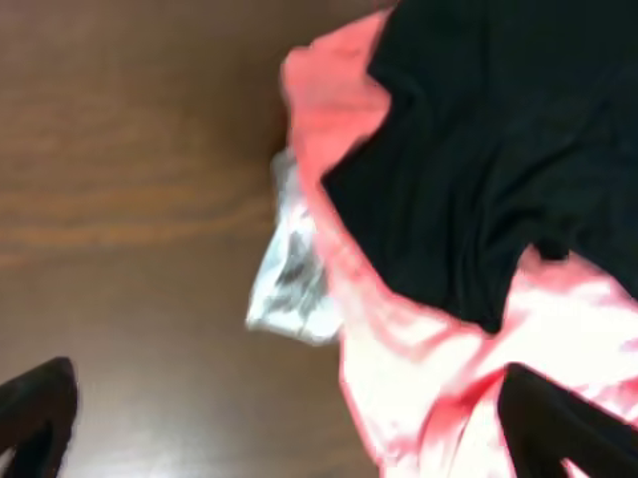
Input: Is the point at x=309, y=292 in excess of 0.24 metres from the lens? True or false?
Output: true
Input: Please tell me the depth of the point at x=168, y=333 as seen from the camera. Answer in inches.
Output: Relative to the camera, the point at x=168, y=333 sits at a depth of 11.8 inches.
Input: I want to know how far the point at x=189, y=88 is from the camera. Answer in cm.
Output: The range from the camera to the point at x=189, y=88 is 32.4 centimetres.
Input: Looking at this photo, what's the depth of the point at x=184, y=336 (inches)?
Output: The distance from the camera to the point at x=184, y=336 is 11.9 inches.
